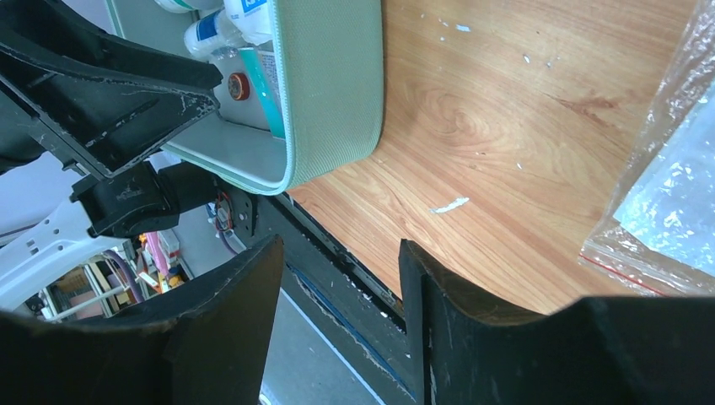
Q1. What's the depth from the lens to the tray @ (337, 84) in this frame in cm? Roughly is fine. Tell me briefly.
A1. 21 cm or so.

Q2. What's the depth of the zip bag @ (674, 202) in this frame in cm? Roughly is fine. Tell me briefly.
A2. 15 cm or so.

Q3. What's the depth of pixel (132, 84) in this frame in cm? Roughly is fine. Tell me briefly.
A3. 21 cm or so.

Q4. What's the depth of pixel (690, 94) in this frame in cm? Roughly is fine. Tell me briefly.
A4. 14 cm or so.

